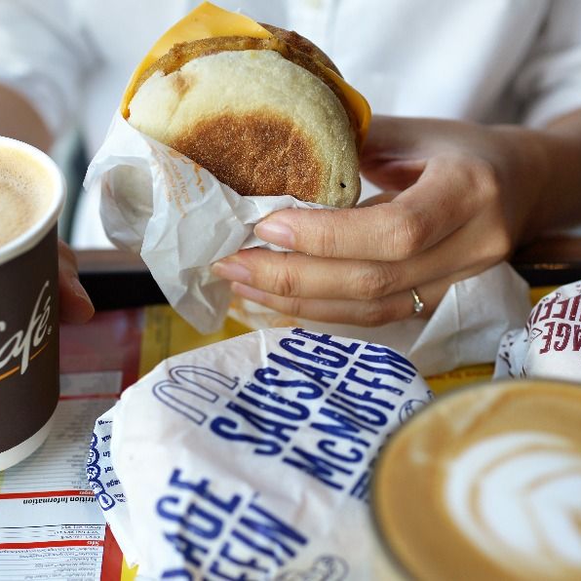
Length of the toasted muffin near (253, 116) (longest side)?
Approximately 8 cm.
Out of the coffee cup near (555, 492) and the sausage mcmuffin wrapper near (223, 226), which one is the farther away?
The sausage mcmuffin wrapper.
